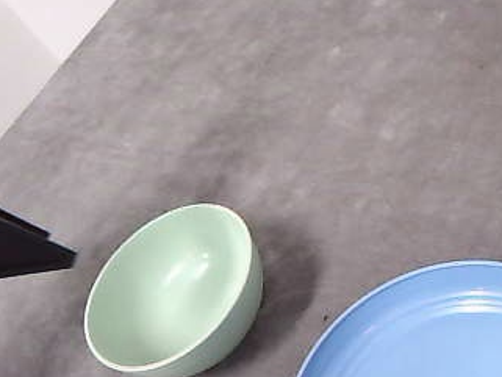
(1) For the green bowl seen at (175, 296), is its width over 300 mm? Yes or no?
Solution: No.
